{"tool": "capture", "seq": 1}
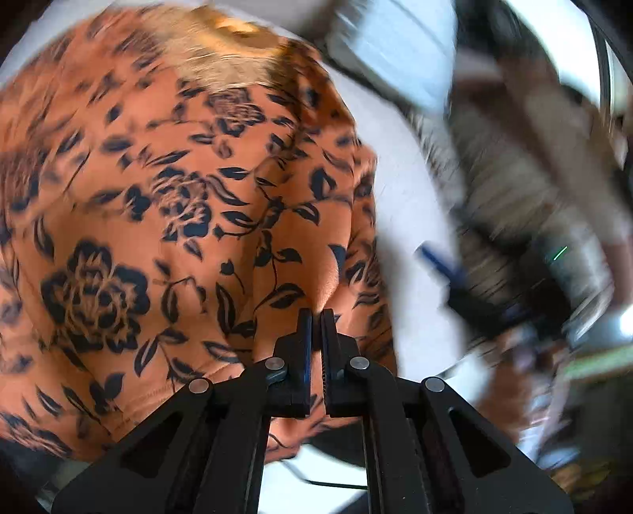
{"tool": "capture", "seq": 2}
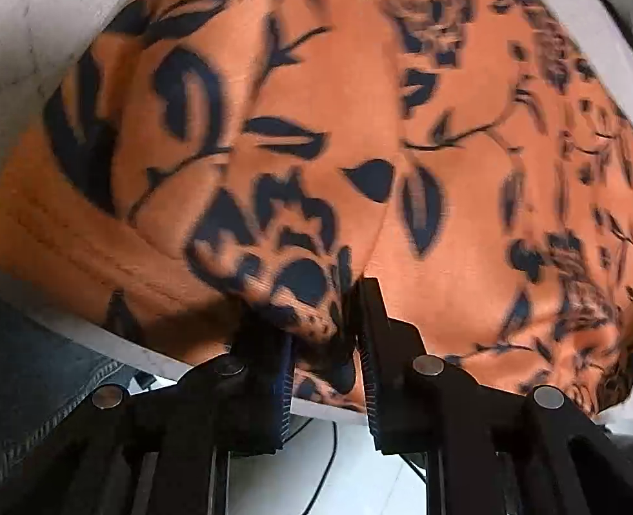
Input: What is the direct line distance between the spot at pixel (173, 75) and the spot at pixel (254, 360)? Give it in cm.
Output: About 6.4 centimetres, straight-line.
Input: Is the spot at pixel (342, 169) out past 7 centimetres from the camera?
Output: Yes.
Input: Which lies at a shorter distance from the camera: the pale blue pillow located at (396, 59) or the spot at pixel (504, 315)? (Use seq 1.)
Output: the spot at pixel (504, 315)
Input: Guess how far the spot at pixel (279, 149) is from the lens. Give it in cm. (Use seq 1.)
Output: I'd estimate 22.7 centimetres.
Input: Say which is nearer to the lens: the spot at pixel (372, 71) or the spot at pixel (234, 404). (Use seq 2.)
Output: The spot at pixel (234, 404) is closer.
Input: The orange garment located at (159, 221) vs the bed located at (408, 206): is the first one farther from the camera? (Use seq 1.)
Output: No.
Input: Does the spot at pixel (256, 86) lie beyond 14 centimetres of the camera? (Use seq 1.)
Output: Yes.
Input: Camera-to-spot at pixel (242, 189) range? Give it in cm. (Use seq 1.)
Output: The depth is 19.3 centimetres.
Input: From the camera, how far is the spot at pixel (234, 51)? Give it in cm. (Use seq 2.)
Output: It's about 8.0 centimetres away.
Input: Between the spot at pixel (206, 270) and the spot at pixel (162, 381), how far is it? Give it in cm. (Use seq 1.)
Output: Just about 8.3 centimetres.
